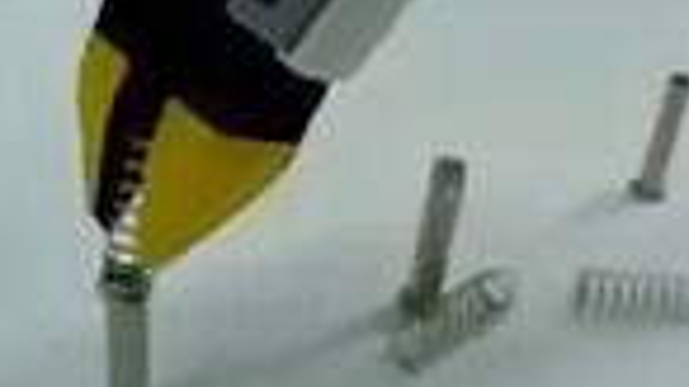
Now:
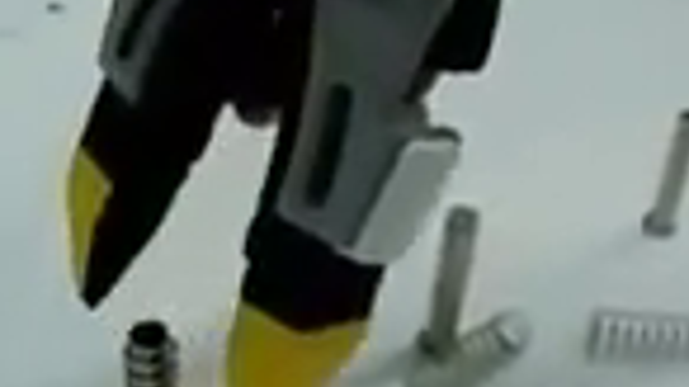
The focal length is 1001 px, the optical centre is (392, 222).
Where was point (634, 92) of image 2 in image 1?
[618, 59]
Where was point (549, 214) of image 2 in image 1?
[536, 175]
